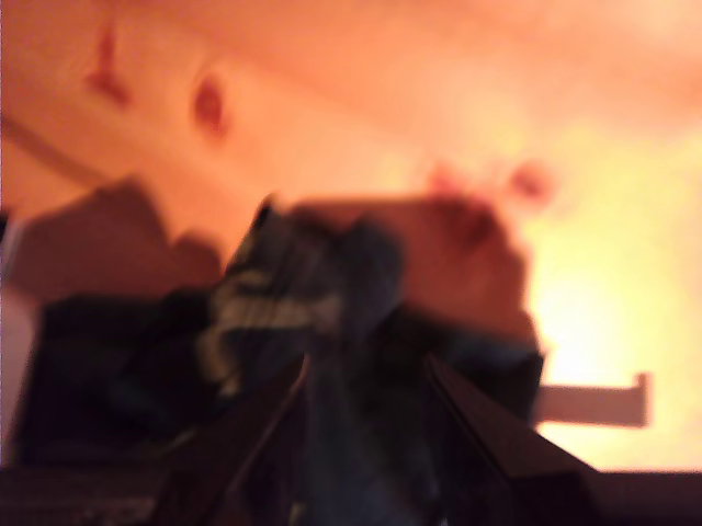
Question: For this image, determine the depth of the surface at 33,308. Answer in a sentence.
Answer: The camera sees the surface at 33,308 at a depth of 24.4 centimetres.

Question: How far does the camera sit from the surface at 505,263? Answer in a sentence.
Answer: Measured from the camera, the surface at 505,263 is 20.2 centimetres away.

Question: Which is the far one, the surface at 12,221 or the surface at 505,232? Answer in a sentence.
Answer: From the camera's viewpoint, the farther of the surface at 12,221 and the surface at 505,232 is the surface at 12,221.

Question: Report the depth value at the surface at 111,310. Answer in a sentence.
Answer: The surface at 111,310 appears at a camera distance of 23.0 centimetres.

